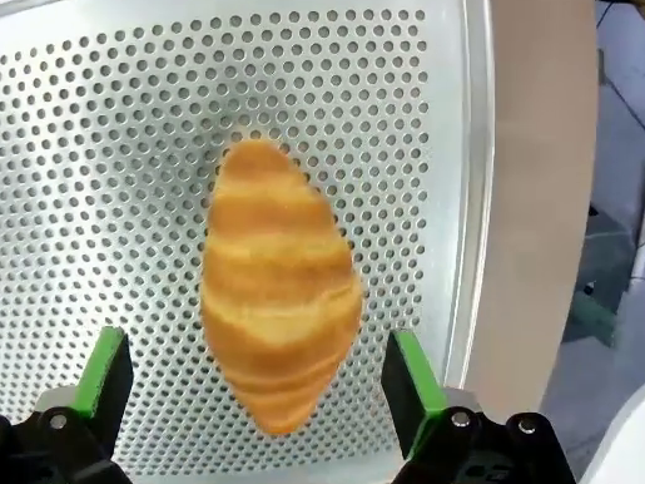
> How much jaw opening does the bread require, in metres?
0.066 m.
> If I'm looking through this camera, how far away is the bread, in metres?
0.166 m.
